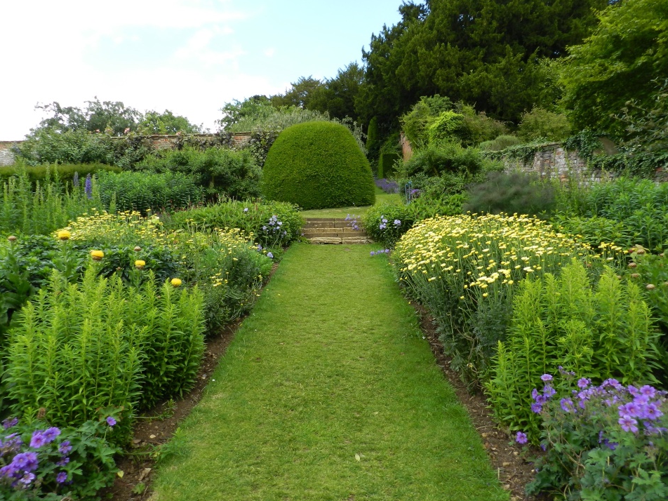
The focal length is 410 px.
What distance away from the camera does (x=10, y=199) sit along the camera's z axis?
215 inches

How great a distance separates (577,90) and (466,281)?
33.8ft

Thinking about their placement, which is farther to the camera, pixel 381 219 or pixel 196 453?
pixel 381 219

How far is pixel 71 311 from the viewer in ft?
8.16

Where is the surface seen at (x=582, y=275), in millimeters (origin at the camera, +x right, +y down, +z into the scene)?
(1619, 162, 2664)

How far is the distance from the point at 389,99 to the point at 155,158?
17984 millimetres

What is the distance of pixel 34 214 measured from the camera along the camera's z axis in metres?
5.31

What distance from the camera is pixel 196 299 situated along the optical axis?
11.4 feet

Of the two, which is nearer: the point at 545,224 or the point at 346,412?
the point at 346,412

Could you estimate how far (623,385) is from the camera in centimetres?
217

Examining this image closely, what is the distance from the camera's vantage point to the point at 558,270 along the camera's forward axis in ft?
11.2

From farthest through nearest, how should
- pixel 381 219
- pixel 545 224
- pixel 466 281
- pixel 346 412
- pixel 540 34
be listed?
1. pixel 540 34
2. pixel 381 219
3. pixel 545 224
4. pixel 466 281
5. pixel 346 412

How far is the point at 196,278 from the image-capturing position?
14.5 feet

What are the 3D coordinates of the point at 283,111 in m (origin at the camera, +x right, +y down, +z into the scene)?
(-3.44, -9.54, 27.76)

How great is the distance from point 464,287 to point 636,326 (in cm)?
144

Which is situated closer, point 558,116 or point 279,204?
point 279,204

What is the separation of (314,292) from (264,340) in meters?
1.67

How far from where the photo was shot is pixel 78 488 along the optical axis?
1.94m

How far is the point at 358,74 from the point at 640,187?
103 ft

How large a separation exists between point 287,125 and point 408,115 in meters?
7.05

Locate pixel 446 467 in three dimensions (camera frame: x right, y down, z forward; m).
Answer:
(0.70, 1.35, 2.53)

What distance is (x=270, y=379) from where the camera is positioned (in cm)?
362

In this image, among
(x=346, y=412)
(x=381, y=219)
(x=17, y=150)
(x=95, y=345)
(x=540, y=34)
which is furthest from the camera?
(x=540, y=34)
